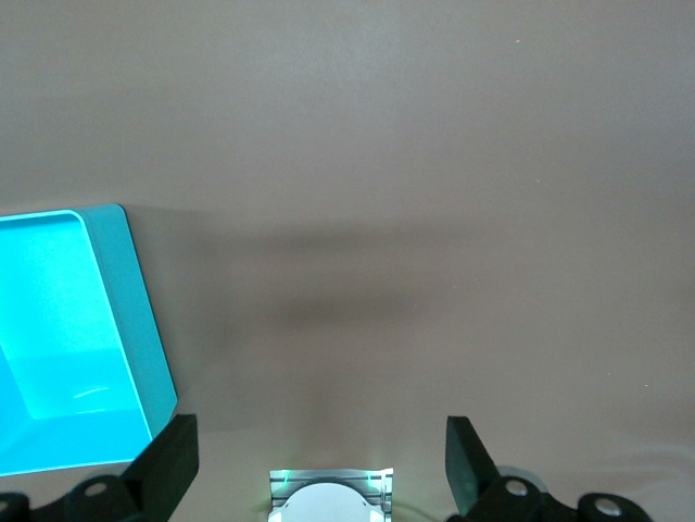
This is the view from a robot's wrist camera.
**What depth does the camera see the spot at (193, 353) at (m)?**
Roughly 0.601 meters from the viewpoint.

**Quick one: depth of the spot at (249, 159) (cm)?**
Depth: 51.9 centimeters.

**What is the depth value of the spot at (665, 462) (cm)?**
The depth is 67.7 centimeters.

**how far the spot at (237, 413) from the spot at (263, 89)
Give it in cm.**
About 45.8 centimeters.

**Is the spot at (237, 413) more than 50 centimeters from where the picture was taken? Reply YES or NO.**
YES

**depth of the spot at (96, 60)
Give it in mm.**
The spot at (96, 60) sits about 482 millimeters away.

